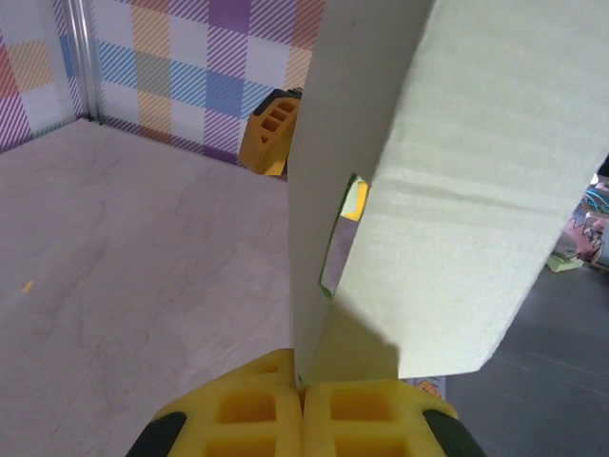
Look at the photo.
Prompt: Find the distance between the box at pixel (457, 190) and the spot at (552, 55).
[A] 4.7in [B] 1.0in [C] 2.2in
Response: [B] 1.0in

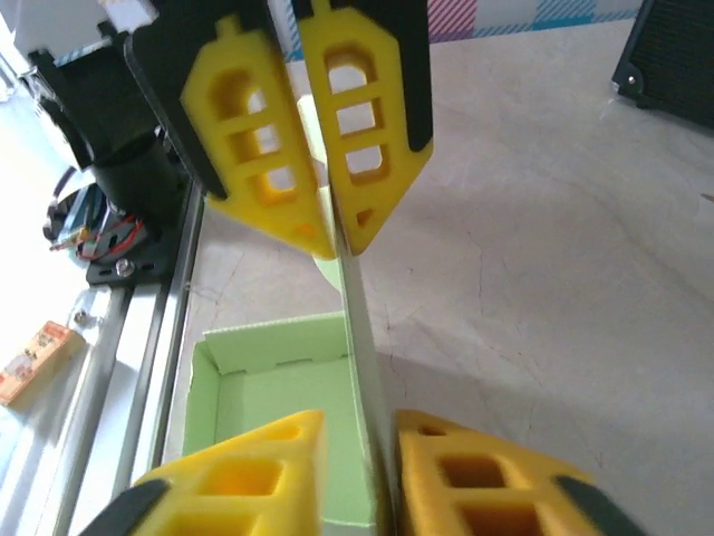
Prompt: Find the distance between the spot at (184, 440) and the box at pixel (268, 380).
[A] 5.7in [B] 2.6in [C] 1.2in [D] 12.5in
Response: [B] 2.6in

